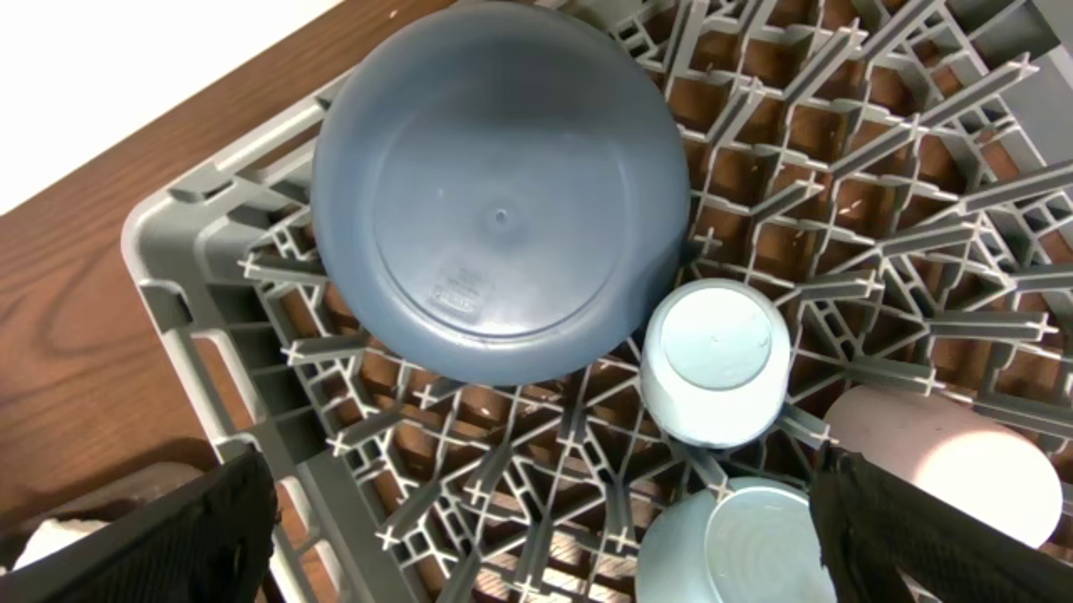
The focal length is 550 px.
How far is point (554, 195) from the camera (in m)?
0.247
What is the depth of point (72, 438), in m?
0.402
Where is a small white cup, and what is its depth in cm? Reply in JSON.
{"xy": [716, 340], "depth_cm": 22.4}
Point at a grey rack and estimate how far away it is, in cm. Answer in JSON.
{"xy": [471, 486], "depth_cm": 31.7}
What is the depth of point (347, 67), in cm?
38.2
